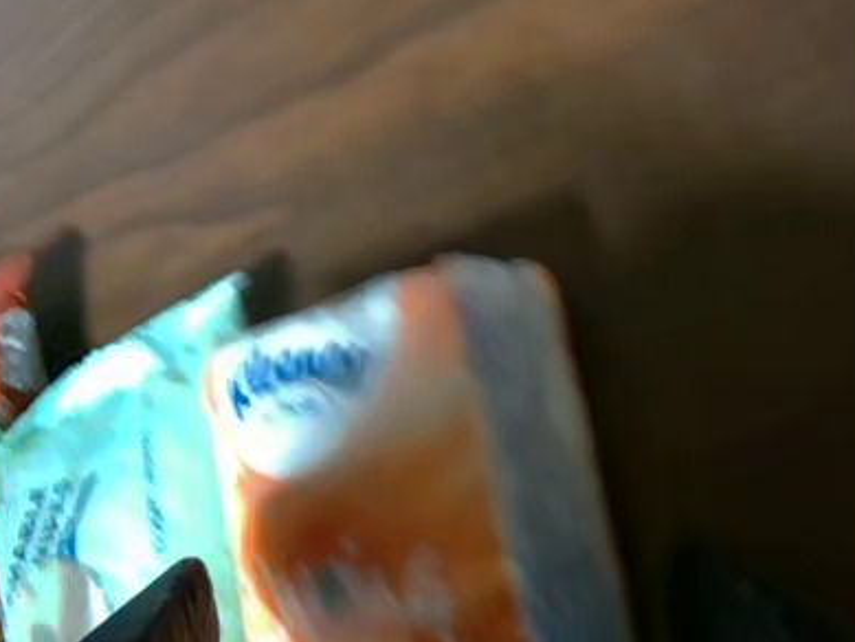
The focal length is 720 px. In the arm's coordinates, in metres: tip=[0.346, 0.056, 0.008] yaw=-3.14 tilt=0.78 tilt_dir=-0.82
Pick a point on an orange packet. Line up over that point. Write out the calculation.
Orange packet: pixel (412, 530)
Where the gripper would land: (422, 611)
Gap right in the picture ≈ 0.002 m
Gap up in the picture ≈ 0.011 m
Picture right, in the arm's axes = (cos(yaw), sin(yaw)) = (cos(-3.14), sin(-3.14)) = (-1.000, -0.002)
Picture up, in the arm's axes = (-sin(yaw), cos(yaw)) = (0.002, -1.000)
Move = gap right × picture right + gap up × picture up = 0.002 × (-1.000, -0.002) + 0.011 × (0.002, -1.000) = (-0.002, -0.011) m
New position = tip + move = (0.346, 0.056) + (-0.002, -0.011) = (0.344, 0.045) m
Distance to move = √((-0.002)² + (-0.011)²) = 0.011 m
Lined up before the move (within 0.02 m)? 0.011 < 0.02, so yes
